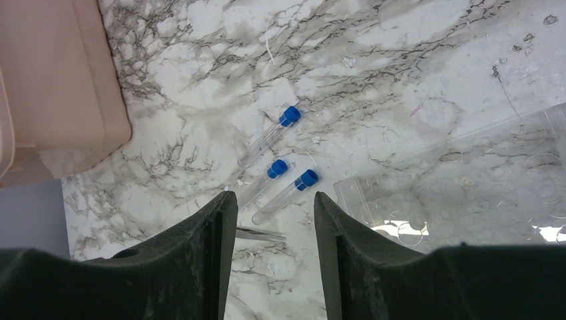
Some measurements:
[INFO] L/R of the blue cap at 290,118 w.r.t. gripper: Right
[INFO] depth of the blue cap at 290,118: 25.3 centimetres
